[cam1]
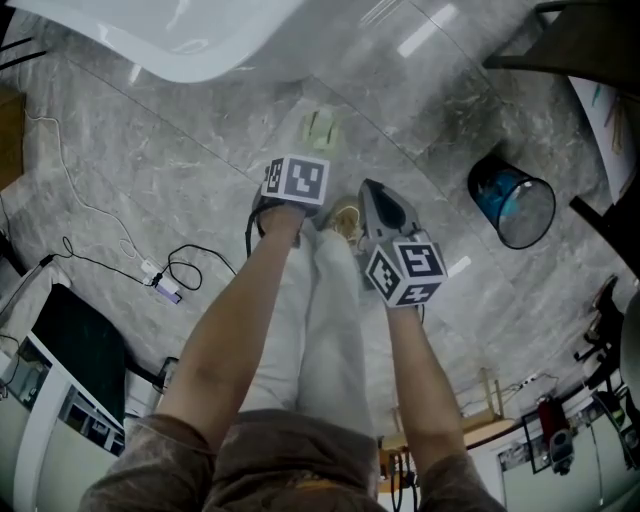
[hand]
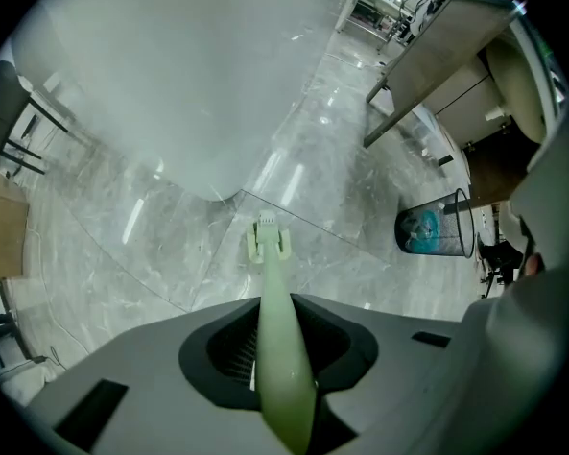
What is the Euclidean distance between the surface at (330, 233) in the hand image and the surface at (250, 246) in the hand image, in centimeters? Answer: 27.1
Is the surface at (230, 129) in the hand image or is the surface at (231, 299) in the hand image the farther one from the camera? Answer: surface at (231, 299) in the hand image
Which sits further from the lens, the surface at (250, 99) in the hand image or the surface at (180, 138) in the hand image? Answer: surface at (250, 99) in the hand image
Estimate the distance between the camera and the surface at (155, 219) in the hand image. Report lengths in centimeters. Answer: 34.8
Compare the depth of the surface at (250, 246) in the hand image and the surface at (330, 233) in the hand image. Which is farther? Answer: surface at (330, 233) in the hand image
